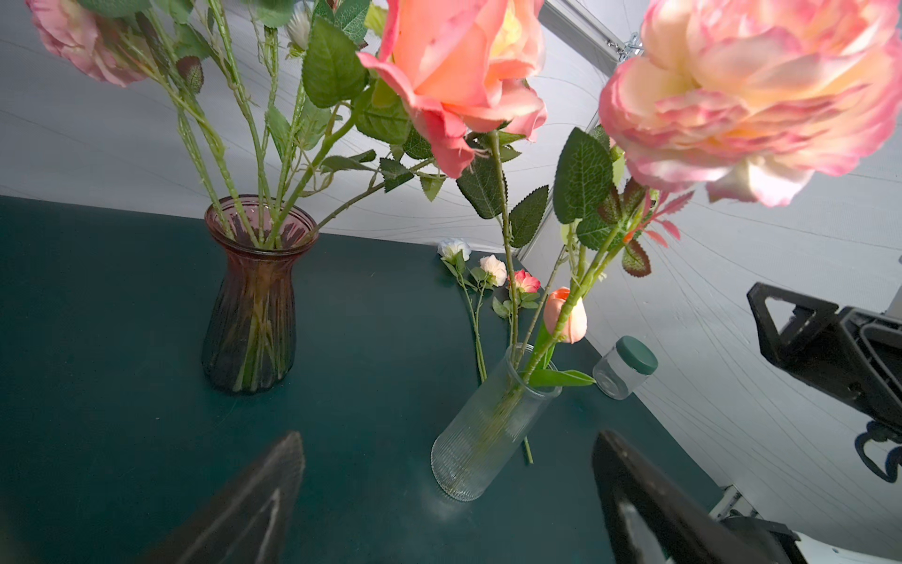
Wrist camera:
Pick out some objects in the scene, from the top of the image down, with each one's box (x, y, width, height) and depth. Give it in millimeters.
1. pink artificial rose: [599, 0, 303, 206]; 96 mm
2. pink artificial rose: [358, 0, 186, 178]; 105 mm
3. clear glass vase: [202, 195, 116, 198]; 359 mm
4. white artificial flower: [437, 239, 34, 22]; 818 mm
5. white artificial flower: [480, 255, 27, 32]; 836 mm
6. pink artificial rose: [544, 287, 43, 57]; 255 mm
7. jar with green lid: [593, 336, 65, 64]; 652 mm
8. clear glass vase: [431, 345, 131, 156]; 368 mm

